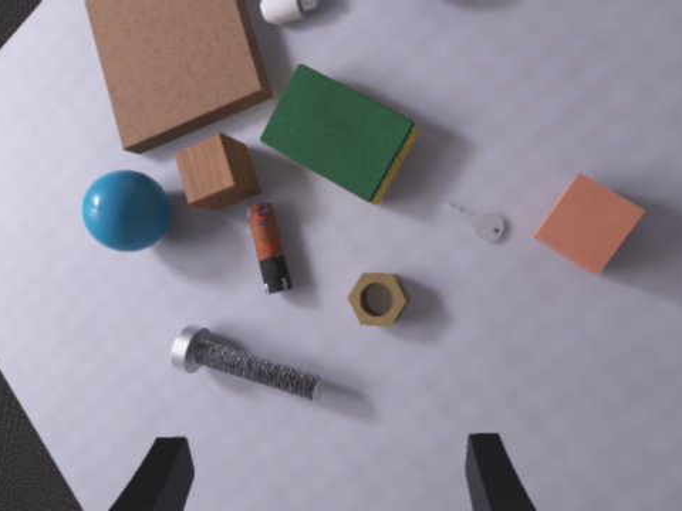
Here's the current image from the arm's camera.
Need depth of the bolt at (235, 362) from the camera. Use cm. Roughly is fine.
40
Need depth of the cube at (216, 172) from the camera. Use cm. Roughly is fine.
39
Need depth of the ball at (125, 210) from the camera. Use cm. Roughly is fine.
39
Need depth of the sponge at (340, 134) from the camera. Use cm. Roughly is fine.
38
Need depth of the surface at (152, 215) from the camera. Use cm. Roughly is fine.
40
